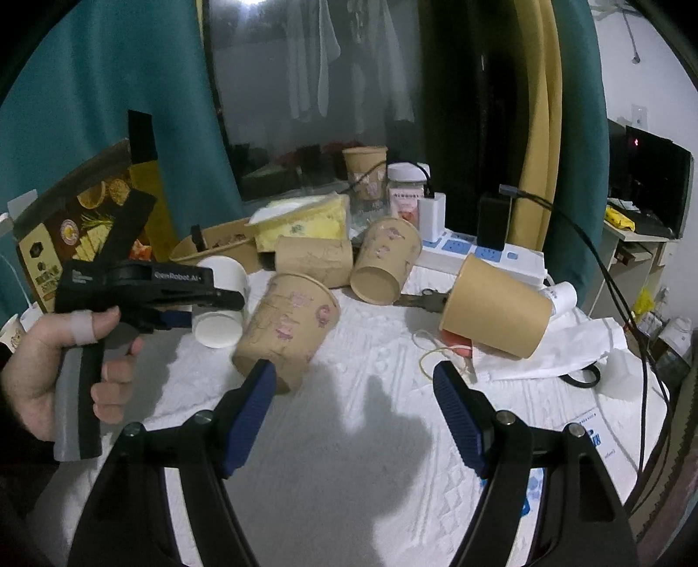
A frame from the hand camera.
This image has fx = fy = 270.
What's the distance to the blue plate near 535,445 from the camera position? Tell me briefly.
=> I'd need a view that shows the blue plate, and this one doesn't.
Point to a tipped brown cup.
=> 287,328
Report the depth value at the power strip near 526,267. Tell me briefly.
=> About 27.0 cm.
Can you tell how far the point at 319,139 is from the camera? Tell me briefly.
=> 79.0 cm, roughly.
